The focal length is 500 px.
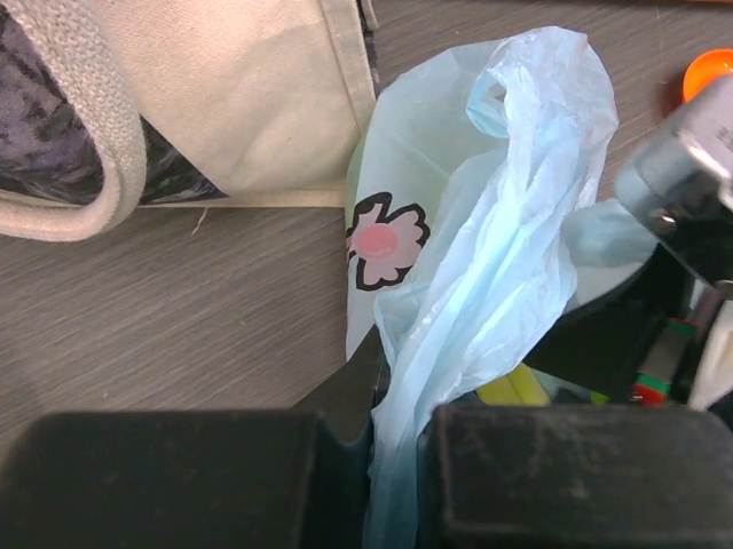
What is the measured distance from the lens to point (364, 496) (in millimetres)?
78

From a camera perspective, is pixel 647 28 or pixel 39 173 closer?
pixel 39 173

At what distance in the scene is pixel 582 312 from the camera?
206 mm

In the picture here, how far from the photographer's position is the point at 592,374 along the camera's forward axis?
21.1cm

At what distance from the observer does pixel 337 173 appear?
1.049 feet

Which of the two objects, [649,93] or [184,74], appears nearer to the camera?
[184,74]

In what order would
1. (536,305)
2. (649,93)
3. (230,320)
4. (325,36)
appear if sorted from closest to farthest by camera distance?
(536,305) < (325,36) < (230,320) < (649,93)

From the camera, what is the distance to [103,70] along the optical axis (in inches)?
4.94

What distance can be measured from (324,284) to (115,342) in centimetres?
13.8

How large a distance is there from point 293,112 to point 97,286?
188 millimetres

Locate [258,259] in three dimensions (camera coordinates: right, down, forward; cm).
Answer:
(-7.4, -1.1, 34.6)

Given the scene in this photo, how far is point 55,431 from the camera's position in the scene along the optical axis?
1.38 inches

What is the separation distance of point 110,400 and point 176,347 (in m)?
0.050

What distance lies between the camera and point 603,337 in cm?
20.1

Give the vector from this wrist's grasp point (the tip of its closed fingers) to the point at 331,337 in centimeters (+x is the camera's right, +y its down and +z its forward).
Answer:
(-3.1, 2.4, 18.4)

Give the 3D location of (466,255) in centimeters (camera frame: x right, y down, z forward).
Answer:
(2.5, -0.5, 12.0)

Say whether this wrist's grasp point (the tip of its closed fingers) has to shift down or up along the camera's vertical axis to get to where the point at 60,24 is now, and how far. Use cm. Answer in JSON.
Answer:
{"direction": "up", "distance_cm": 7.3}

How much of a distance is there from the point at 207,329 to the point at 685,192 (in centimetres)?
29.2

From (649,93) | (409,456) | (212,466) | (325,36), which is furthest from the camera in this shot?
(649,93)

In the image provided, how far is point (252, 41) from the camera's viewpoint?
0.626 feet

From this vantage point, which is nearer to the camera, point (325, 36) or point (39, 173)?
point (39, 173)

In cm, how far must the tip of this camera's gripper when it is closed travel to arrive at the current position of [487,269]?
4.2

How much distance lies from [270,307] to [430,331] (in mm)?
246

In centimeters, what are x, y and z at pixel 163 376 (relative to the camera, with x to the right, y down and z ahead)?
(-12.8, 6.5, 32.3)

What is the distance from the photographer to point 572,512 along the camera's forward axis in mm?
29

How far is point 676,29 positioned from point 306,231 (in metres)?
0.375

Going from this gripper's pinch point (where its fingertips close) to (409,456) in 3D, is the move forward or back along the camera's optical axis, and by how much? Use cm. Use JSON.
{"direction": "back", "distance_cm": 6.4}
